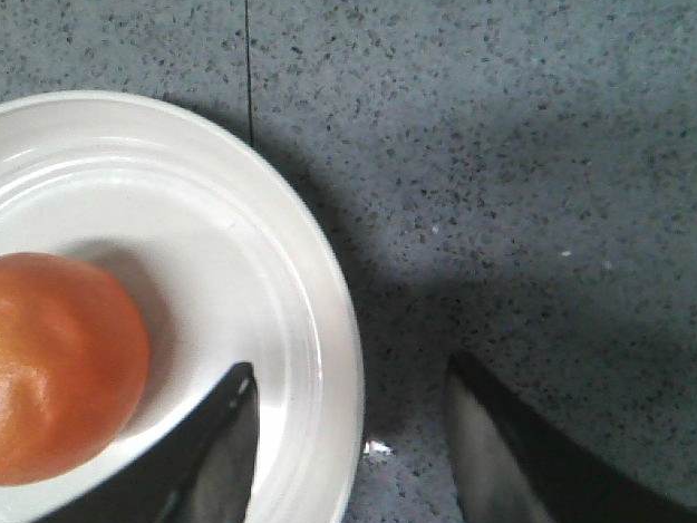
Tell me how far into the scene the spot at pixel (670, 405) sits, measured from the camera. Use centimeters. 18.4 centimeters
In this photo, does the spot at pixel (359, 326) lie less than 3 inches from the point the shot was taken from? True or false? false
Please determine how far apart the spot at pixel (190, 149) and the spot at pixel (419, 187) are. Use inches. 3.3 inches
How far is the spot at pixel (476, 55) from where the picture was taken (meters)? 0.201 meters
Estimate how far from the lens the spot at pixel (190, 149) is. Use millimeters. 192 millimeters
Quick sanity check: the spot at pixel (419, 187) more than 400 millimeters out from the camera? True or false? false
